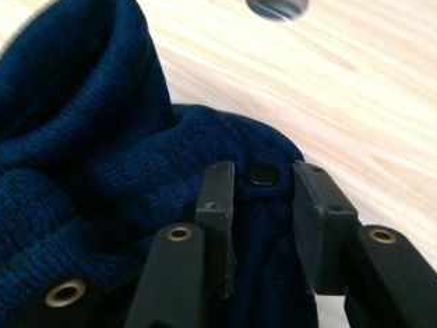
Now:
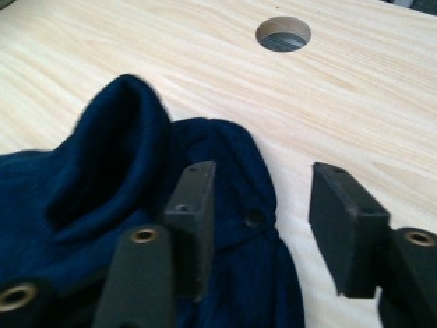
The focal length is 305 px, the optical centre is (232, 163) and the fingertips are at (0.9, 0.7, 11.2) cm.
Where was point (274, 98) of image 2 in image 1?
[265, 75]
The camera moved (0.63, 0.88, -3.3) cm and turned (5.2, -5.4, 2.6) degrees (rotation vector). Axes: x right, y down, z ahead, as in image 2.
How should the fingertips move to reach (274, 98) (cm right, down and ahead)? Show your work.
Same point in image 1: (265, 75)
Lens distortion: small
Without the rotation = (265, 75) rotated by (-5.2, 5.4, -2.6) degrees = (290, 101)
Disparity in x = 290 − 274 = 16 px
Pixels from centre = 290 − 232 = 58 px
Depth = (focal length × move right − pixels from centre × move ahead) / disparity = (305 × 0.63 − 58 × (-3.3)) / 16 = (192.15 − (-191.4)) / 16 = 383.55 / 16 = 24.0 cm
Right of the camera = (x − centre x) × depth / focal length = (274 − 232) × 24.0 / 305 = 3.3 cm
Down from the camera = (y − centre y) × depth / focal length = (98 − 163) × 24.0 / 305 = -5.1 cm
Offset = (right, down, depth) − fingertips = (3.3, -5.1, 24.0) − (0.9, 0.7, 11.2) = (2.4, -5.8, 12.8) cm
Between the fingers? no
